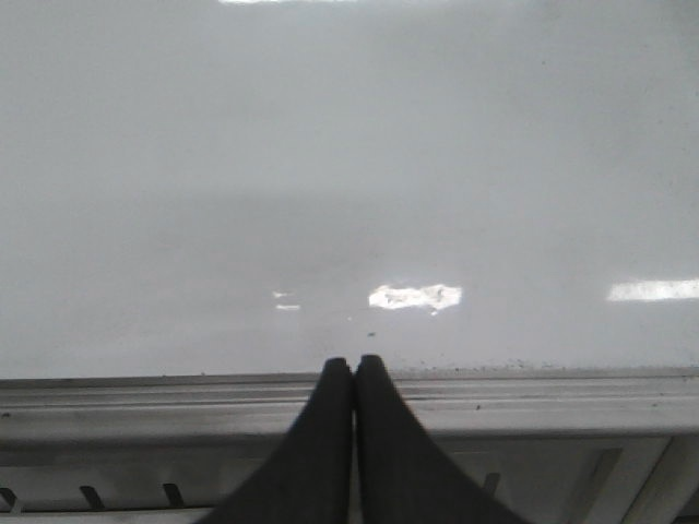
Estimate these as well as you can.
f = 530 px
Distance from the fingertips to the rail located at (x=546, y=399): 7.8 centimetres.
